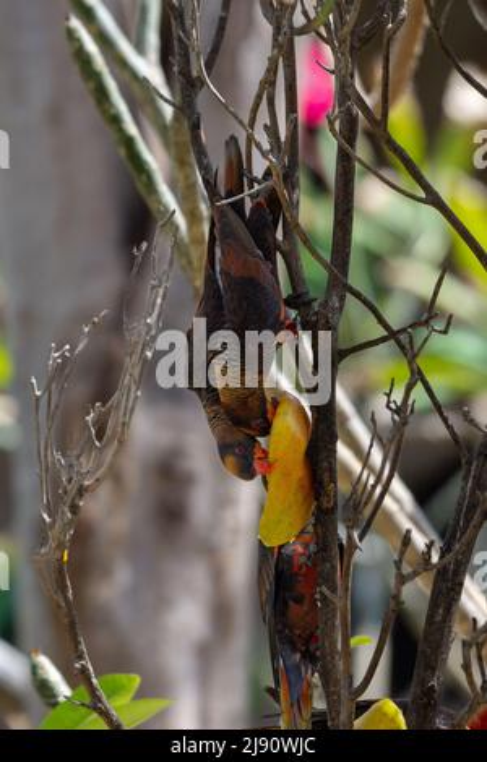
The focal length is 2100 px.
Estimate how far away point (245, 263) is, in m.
1.494
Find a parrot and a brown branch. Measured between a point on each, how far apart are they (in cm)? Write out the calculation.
Parrot: pixel (241, 312), depth ≈ 149.4 cm
Brown branch: pixel (90, 458), depth ≈ 157.3 cm
Gap in the image plane ≈ 15.6 cm
Depth gap = 157.3 - 149.4 = 7.9 cm
Distance = √(gap in the image plane² + depth gap²) = √(15.6² + 7.9²) = 17.5 cm
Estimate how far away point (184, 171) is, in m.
2.015
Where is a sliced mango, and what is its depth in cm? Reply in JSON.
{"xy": [288, 475], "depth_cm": 146.5}
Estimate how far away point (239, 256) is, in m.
1.496
